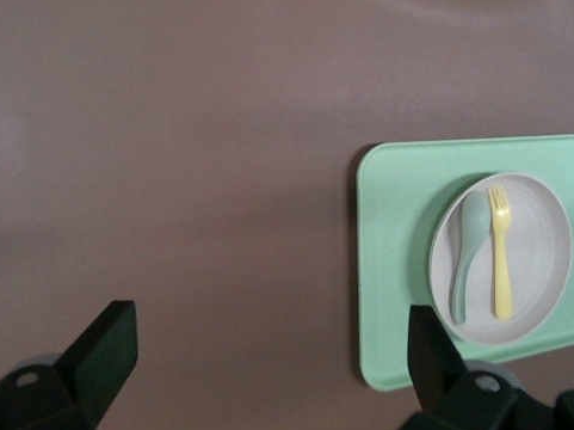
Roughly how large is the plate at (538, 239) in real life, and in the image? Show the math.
Physical size ≈ 19.6 cm
Opposite edges: (500, 173), (500, 343)
Apparent size = 343 - 173 = 170 px
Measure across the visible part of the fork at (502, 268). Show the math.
Physical size ≈ 15.8 cm
Opposite edges: (498, 185), (505, 319)
Apparent size = √((505 - 498)² + (319 - 185)²) = 134 px
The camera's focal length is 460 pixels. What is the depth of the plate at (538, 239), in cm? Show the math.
Depth = focal length · physical size / apparent size = 460 · 19.6 / 170 = 53.0 cm
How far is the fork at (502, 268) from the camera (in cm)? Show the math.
Depth = focal length · physical size / apparent size = 460 · 15.8 / 134 = 54.2 cm
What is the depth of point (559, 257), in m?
0.556
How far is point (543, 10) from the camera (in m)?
0.547
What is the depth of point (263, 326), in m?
0.454
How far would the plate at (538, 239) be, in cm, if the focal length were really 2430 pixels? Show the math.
Depth = focal length · physical size / apparent size = 2430 · 19.6 / 170 = 280.2 cm
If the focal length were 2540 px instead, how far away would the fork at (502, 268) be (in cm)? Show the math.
Depth = focal length · physical size / apparent size = 2540 · 15.8 / 134 = 299.5 cm
